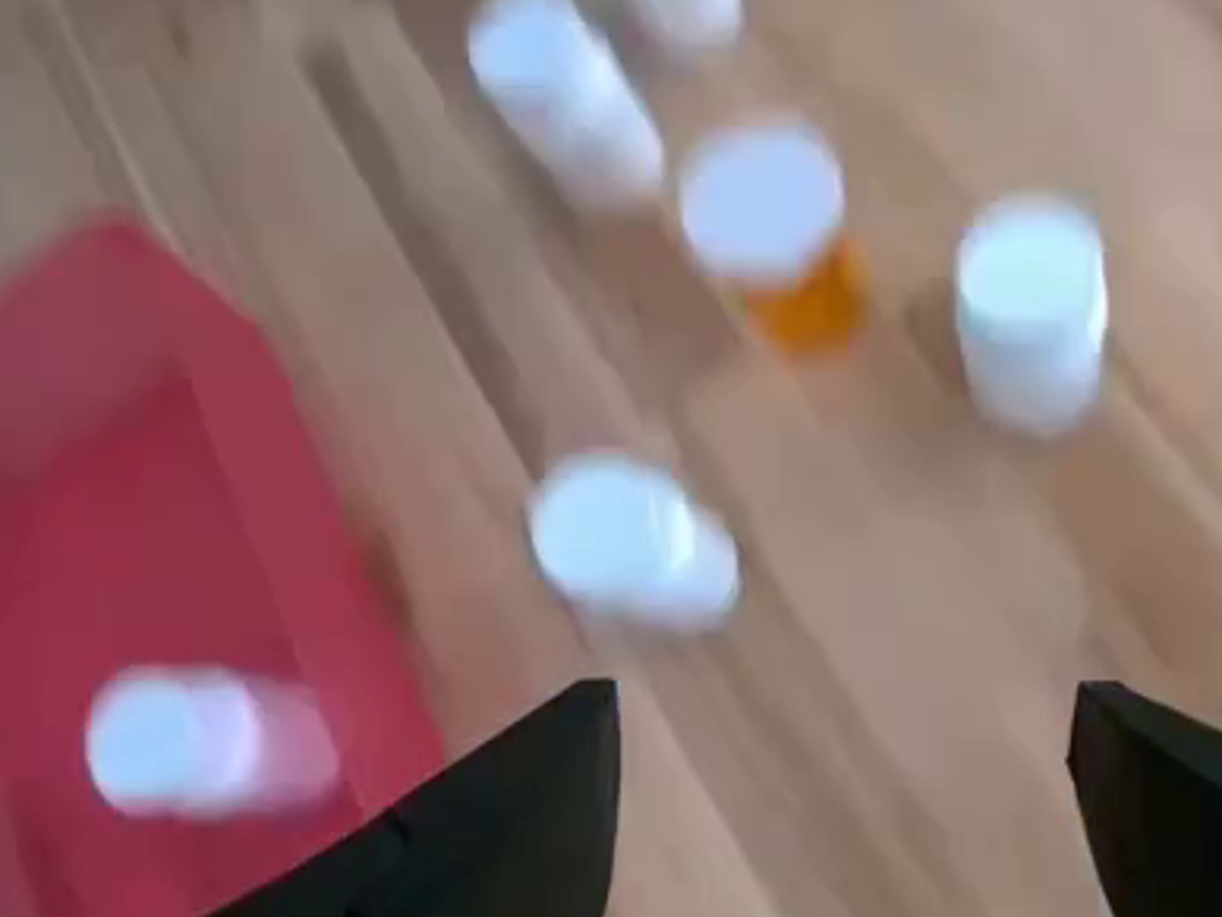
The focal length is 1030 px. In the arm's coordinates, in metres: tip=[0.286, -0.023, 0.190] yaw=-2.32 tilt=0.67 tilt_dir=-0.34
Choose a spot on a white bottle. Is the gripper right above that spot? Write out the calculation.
White bottle: at (546, 67)
Where the gripper would land: (1013, 767)
Error right in the image ≈ -0.116 m
Error up in the image ≈ 0.199 m
Image right, in the arm's axes = (cos(yaw), sin(yaw)) = (cos(-2.32), sin(-2.32)) = (-0.681, -0.732)
Image up, in the arm's axes = (-sin(yaw), cos(yaw)) = (0.732, -0.681)
Move = error right * image right + error up * image up = -0.116 * (-0.681, -0.732) + 0.199 * (0.732, -0.681) = (0.225, -0.051) m
Goal = tip + move = (0.286, -0.023) + (0.225, -0.051) = (0.511, -0.074) m
Distance to move = sqrt(0.225^2 + (-0.051)^2) = 0.231 m
Lined up (within 0.02 m)? 0.231 >= 0.02, so no
